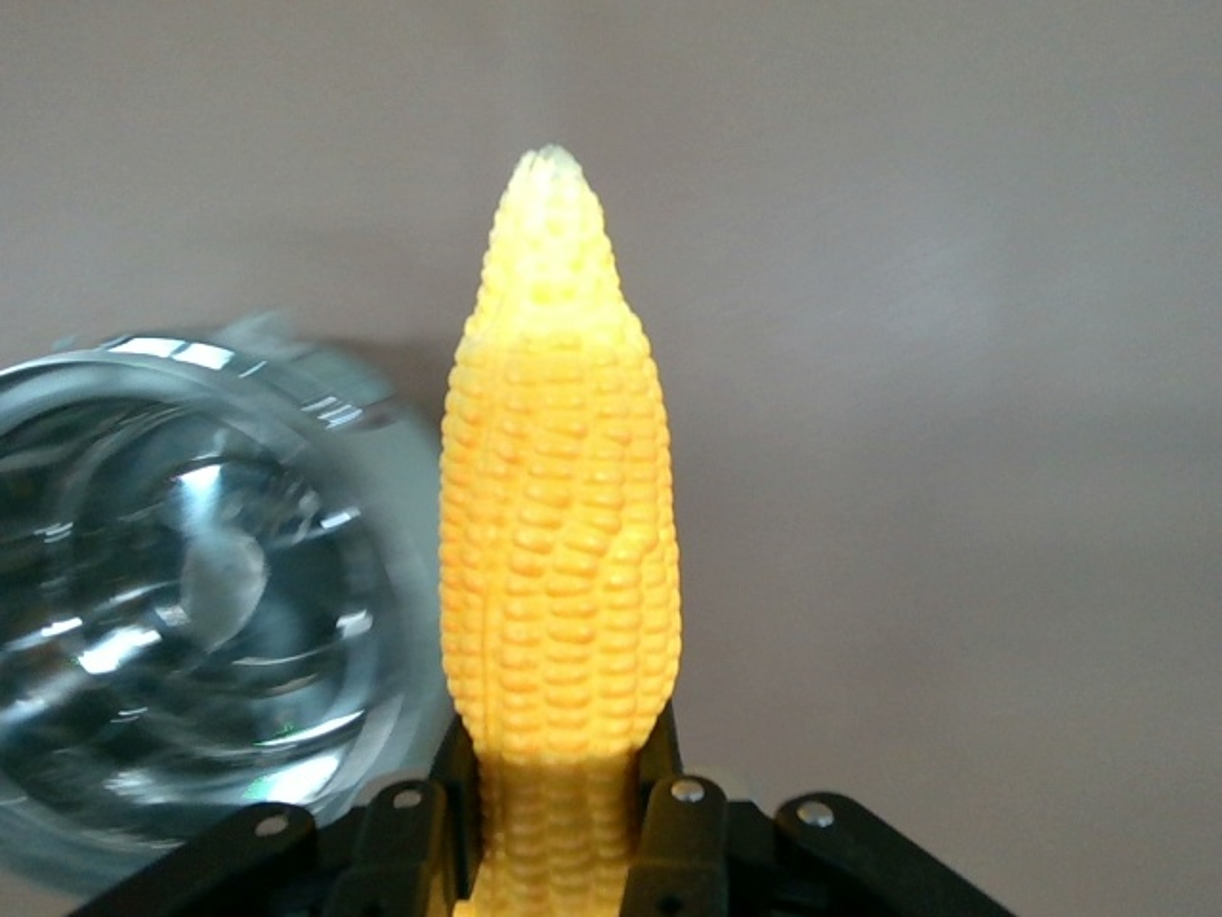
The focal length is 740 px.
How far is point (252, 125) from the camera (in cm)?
39.5
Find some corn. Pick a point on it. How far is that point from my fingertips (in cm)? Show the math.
Where the fingertips would meet: at (567, 730), depth ≈ 16.4 cm
Corn: at (558, 516), depth ≈ 11.7 cm
Ahead = object depth - fingertip depth = 11.7 - 16.4 = -4.7 cm
Right of the fingertips ≈ 0.2 cm
Down from the fingertips ≈ -5.1 cm
Total distance = sqrt(ahead^2 + right^2 + down^2) = sqrt((-4.7)^2 + 0.2^2 + (-5.1)^2) = 6.9 cm
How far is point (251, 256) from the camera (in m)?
0.405
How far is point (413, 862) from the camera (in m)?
0.093
